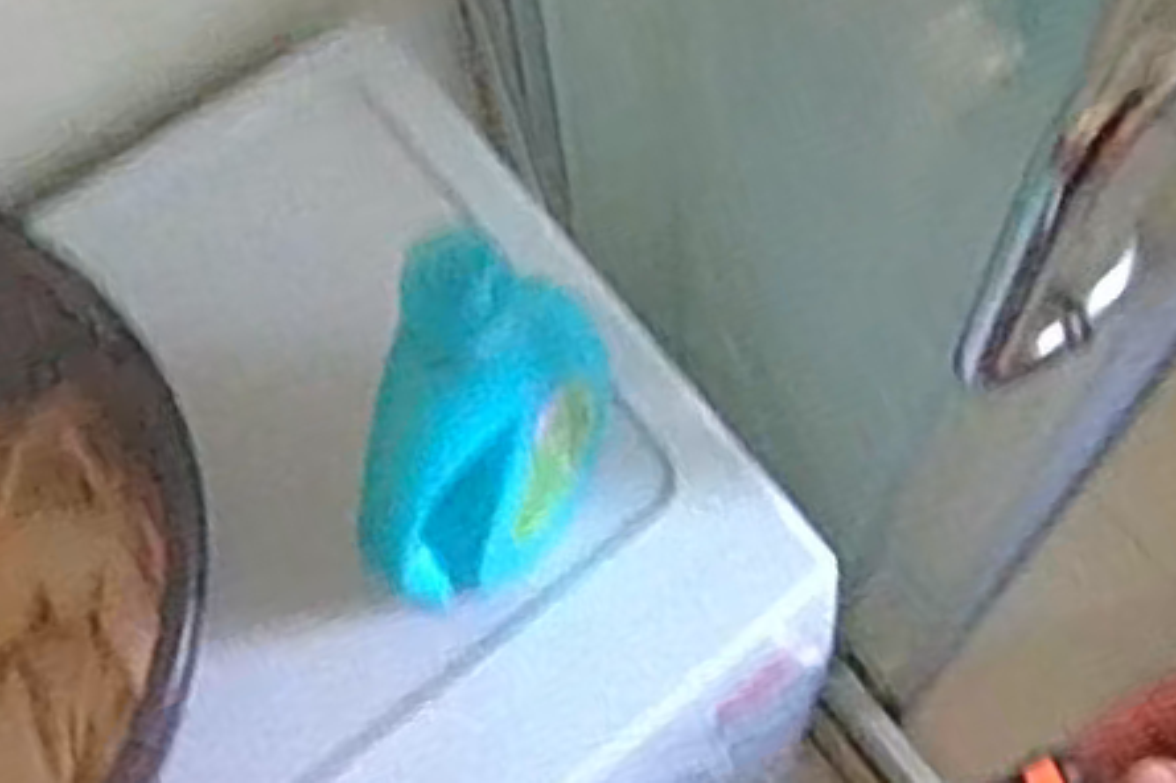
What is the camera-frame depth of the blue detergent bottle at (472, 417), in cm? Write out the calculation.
Opposite edges: (487, 236), (414, 603)
Physical span parallel to the image plane ≈ 16.1 cm
Span in the image = √((487 − 414)² + (603 − 236)²) = 374 px
Focal length ≈ 1620 px
Distance = focal length × physical span / span in the image = 1620 × 16.1 / 374 = 69.7 cm
